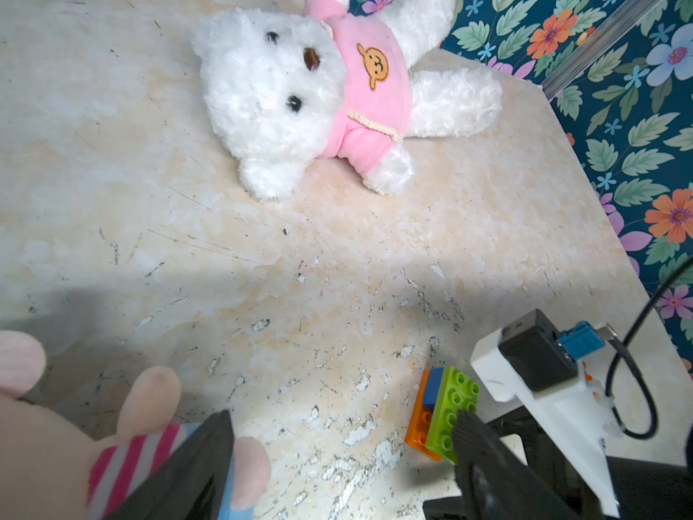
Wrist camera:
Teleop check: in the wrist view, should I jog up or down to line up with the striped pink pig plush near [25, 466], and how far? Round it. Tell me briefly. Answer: 0.03 metres down in the tool frame.
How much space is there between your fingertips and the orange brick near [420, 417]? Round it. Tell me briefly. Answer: I'd put it at 0.17 metres.
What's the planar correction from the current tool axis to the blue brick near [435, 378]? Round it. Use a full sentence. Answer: It's 0.08 metres to the right and 0.11 metres down in the gripper's frame.
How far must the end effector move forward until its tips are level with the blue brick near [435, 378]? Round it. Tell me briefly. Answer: 0.12 metres or so.
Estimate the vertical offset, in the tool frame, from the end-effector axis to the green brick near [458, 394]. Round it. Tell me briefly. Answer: Shift 0.10 metres down.
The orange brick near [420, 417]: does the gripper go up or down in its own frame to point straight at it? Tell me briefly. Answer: Move down.
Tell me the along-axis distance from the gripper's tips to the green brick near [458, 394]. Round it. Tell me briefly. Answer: 0.10 metres.
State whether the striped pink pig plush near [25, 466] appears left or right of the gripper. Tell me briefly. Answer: Left, that's it.
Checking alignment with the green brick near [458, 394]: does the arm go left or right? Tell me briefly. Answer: Right, as far as I can tell.
